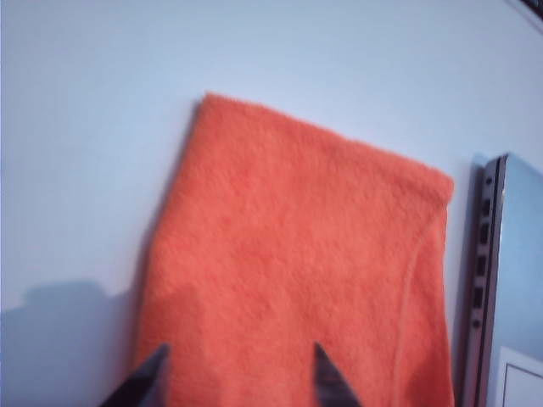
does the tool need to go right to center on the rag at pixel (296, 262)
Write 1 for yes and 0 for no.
1

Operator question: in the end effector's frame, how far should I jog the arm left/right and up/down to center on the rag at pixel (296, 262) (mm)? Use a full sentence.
The alignment correction needed for the rag at pixel (296, 262) in the gripper's own frame is 17 millimeters to the right and 32 millimeters down.

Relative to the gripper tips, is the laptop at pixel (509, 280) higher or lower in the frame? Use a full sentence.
The laptop at pixel (509, 280) is higher in the frame.

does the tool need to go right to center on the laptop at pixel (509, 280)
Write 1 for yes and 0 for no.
1

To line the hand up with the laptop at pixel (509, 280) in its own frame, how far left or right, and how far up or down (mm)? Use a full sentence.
The sideways and vertical offset from the gripper's axis to the laptop at pixel (509, 280) is 150 millimeters to the right and 77 millimeters down.

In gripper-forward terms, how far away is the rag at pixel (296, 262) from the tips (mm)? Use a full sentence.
The gripper's remaining advance to be level with the rag at pixel (296, 262) is 80 millimeters.

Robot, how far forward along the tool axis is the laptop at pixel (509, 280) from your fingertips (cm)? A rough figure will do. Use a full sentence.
Along the gripper's pointing direction, the laptop at pixel (509, 280) lies ahead of the fingertips by 12 centimeters.

